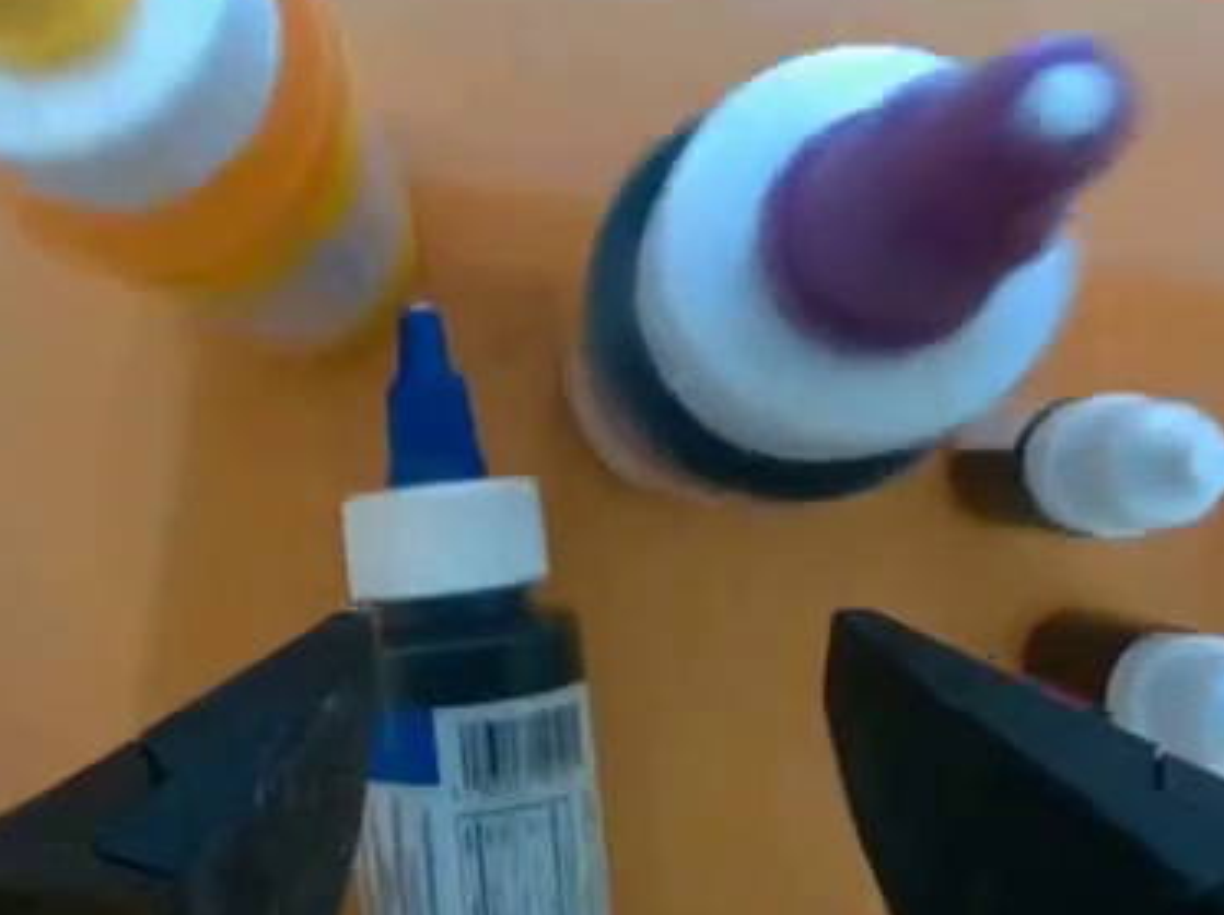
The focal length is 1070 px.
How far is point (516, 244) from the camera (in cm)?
16.8
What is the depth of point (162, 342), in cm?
17.1
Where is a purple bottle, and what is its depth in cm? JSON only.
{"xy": [831, 277], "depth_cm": 6.8}
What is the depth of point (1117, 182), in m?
0.164
